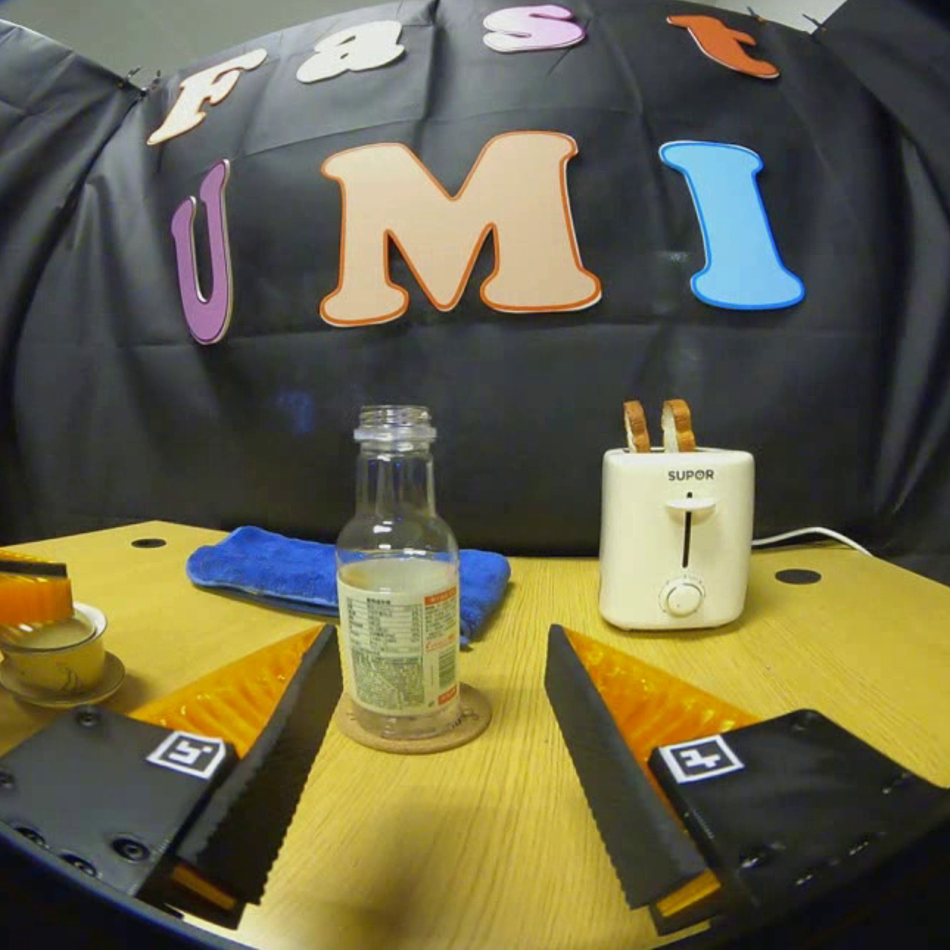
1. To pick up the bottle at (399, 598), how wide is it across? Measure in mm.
Around 57 mm, I'd say.
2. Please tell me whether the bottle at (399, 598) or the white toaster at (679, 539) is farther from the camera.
It would be the white toaster.
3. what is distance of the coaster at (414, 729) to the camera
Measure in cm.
Roughly 21.0 cm from the viewpoint.
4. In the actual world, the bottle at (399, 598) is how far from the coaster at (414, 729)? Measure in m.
0.098 m or so.
